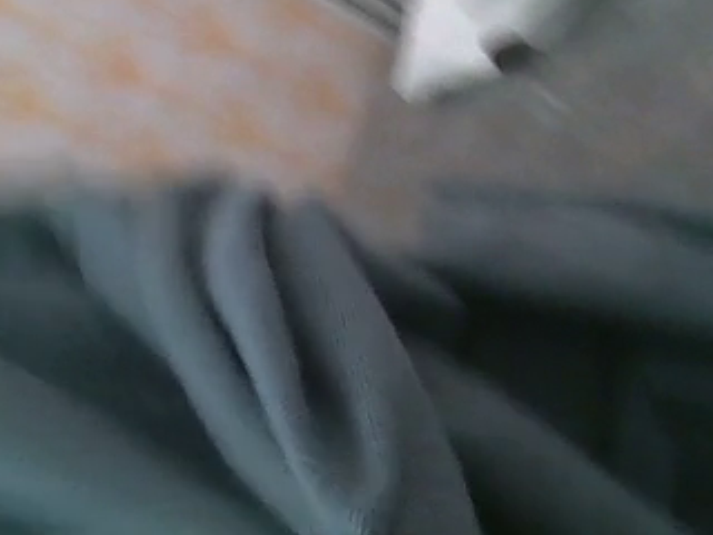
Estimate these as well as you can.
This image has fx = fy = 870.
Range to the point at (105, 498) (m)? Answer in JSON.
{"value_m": 0.134}
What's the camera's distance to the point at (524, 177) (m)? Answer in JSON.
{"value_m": 0.478}
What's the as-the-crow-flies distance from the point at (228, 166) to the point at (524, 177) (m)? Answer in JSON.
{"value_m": 0.401}
